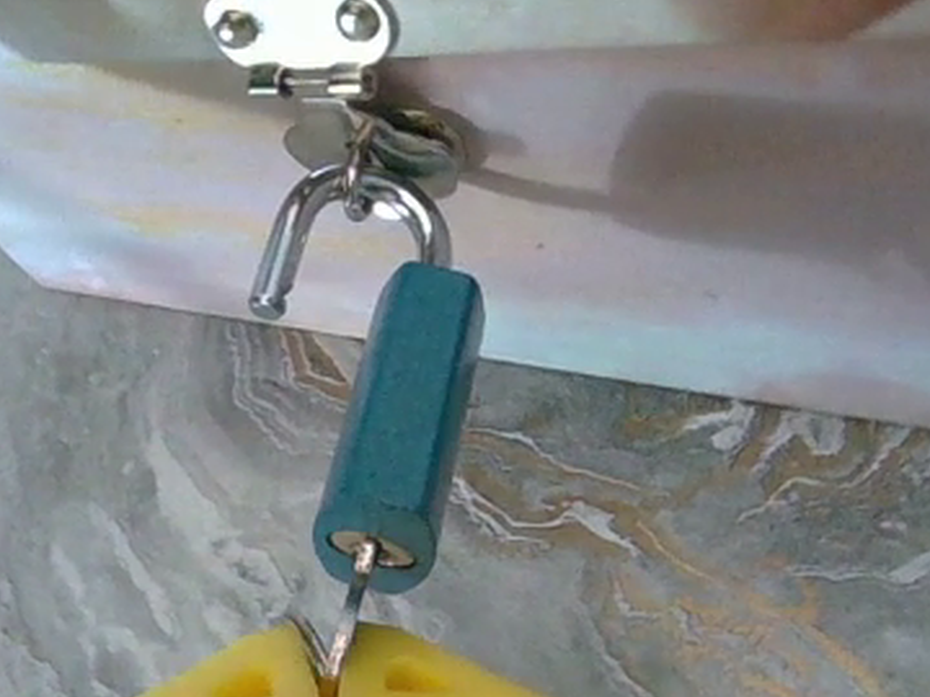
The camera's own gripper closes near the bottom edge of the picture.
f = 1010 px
the hasp target offset from the gripper tips (mm; use signs: + is right and down and forward) ... (-3, -54, 31)
fingertip-to-key displacement (mm; use signs: + is right and down and forward) ... (2, -11, -2)
the teal padlock offset left or right of the jaws (mm; positive means right) ... 6
camera depth of the teal padlock (mm) ... 87
